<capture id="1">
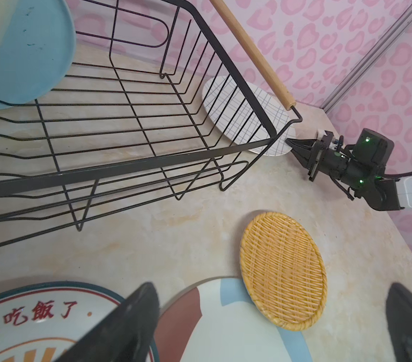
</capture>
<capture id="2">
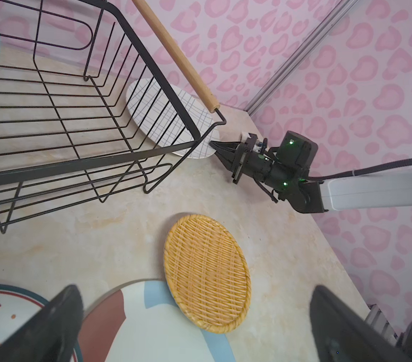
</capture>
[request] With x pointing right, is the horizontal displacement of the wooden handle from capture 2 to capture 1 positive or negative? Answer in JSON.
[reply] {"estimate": "positive"}
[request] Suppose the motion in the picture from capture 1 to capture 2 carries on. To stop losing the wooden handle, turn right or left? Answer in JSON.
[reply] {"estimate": "left"}
